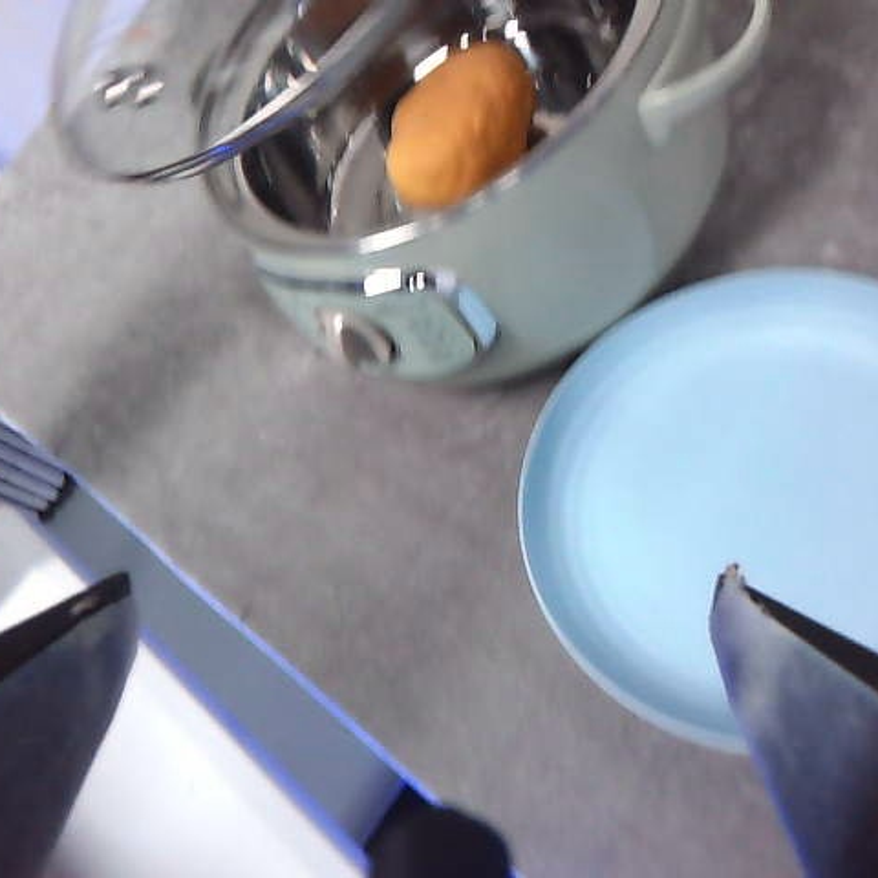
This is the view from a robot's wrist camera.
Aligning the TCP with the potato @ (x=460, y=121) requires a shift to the right.
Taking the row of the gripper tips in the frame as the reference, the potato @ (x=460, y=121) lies above it.
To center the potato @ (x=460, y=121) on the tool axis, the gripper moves 16 mm right and 70 mm up.
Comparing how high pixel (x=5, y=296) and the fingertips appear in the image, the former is higher.
